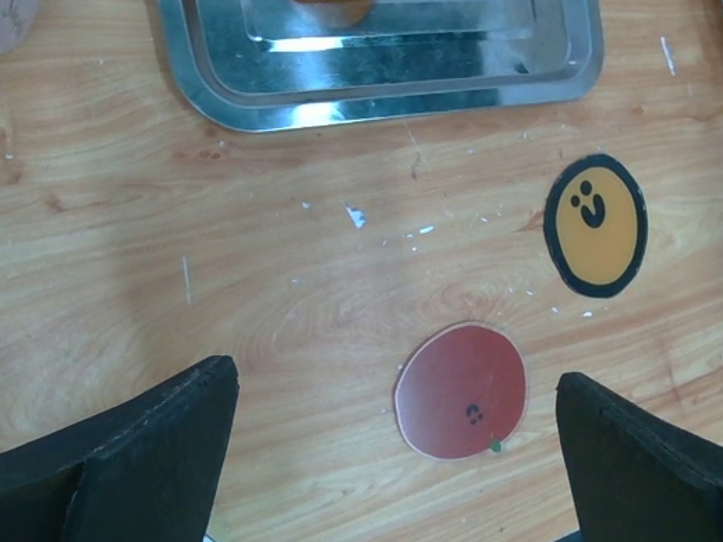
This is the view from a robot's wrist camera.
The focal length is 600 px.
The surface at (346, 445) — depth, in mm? About 325 mm
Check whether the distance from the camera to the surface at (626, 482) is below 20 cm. Yes
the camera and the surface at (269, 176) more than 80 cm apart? No
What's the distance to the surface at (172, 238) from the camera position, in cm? About 29.8 cm
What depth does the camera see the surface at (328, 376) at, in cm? About 32.2 cm
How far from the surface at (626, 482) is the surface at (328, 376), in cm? About 23.4 cm
